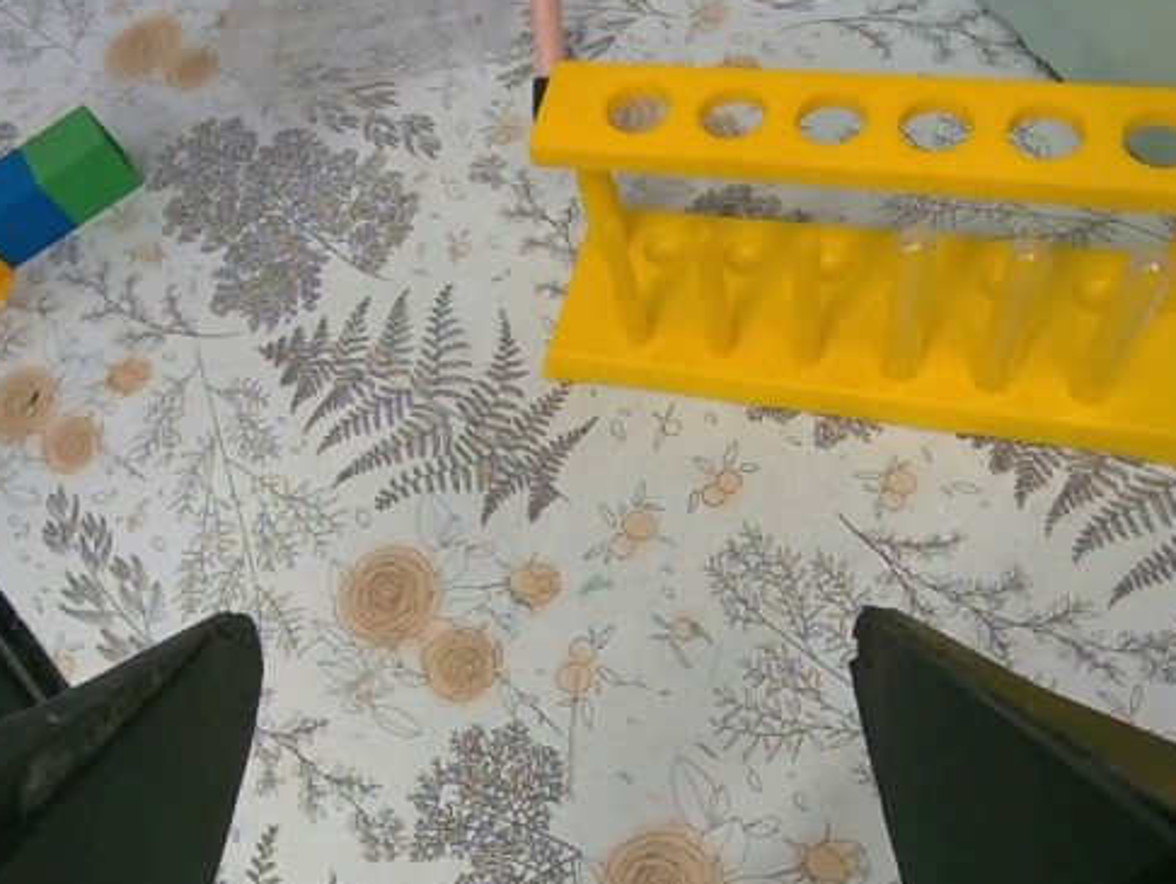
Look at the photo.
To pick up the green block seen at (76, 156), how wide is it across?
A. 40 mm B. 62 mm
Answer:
A. 40 mm
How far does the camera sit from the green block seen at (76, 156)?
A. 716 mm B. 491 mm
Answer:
B. 491 mm
